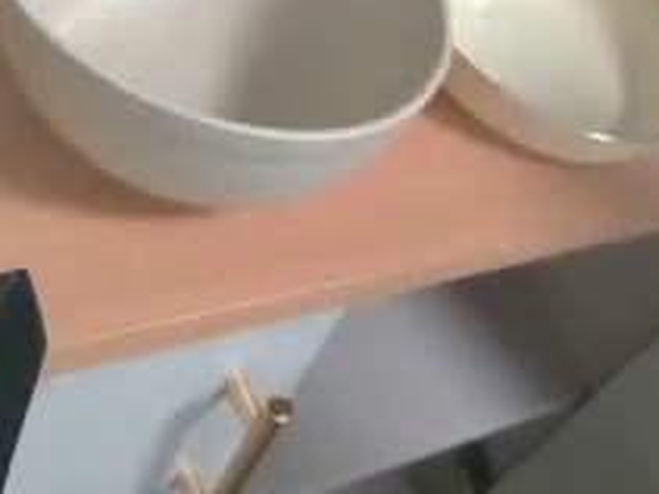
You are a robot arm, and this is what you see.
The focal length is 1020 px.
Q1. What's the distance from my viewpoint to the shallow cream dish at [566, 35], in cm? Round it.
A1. About 48 centimetres from the camera.

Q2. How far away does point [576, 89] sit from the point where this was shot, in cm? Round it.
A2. Estimated at 45 centimetres.

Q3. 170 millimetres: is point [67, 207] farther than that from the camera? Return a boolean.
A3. true

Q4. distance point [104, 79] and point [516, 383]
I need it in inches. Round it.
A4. About 25 inches apart.

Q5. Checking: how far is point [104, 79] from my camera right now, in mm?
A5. 255 millimetres, roughly.

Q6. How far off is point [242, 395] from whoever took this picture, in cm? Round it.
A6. About 41 centimetres from the camera.

